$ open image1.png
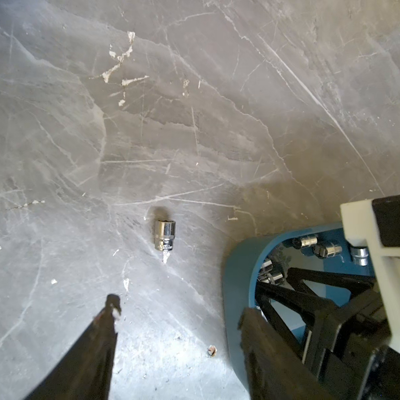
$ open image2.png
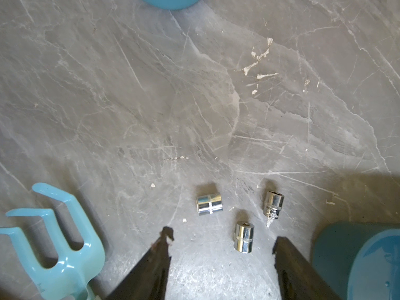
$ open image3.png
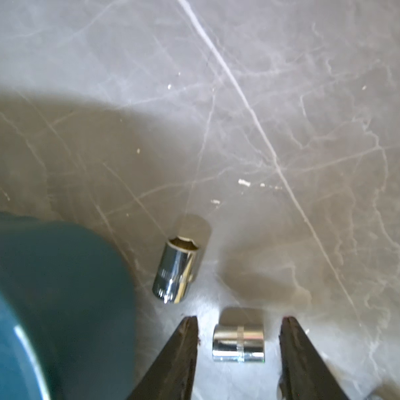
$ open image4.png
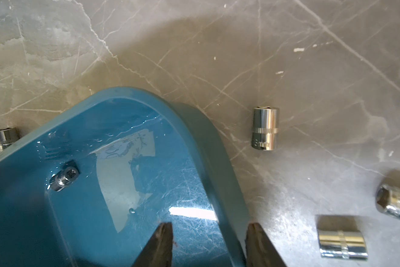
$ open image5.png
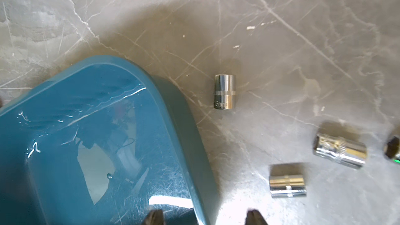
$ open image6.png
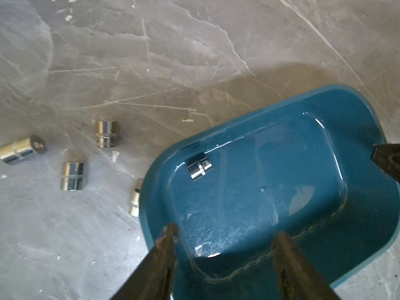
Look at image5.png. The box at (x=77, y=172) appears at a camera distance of 232 mm.
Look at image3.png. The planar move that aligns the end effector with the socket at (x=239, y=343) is 3 mm right and 24 mm down.
